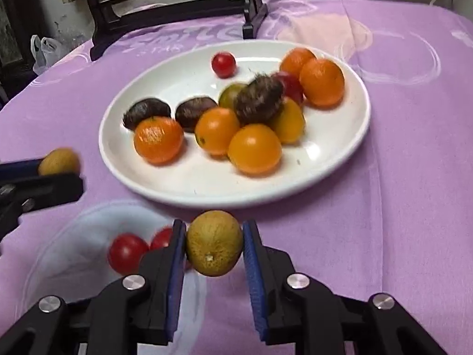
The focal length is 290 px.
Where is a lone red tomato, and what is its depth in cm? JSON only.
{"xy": [223, 65], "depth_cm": 32.5}
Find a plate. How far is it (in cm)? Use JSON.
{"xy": [350, 136], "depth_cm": 19.7}
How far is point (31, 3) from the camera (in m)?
1.192
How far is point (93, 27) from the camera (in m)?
1.299
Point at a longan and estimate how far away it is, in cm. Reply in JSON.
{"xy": [214, 243], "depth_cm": 10.8}
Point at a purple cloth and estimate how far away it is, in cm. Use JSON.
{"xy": [451, 178], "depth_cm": 16.5}
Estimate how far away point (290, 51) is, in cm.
28.7
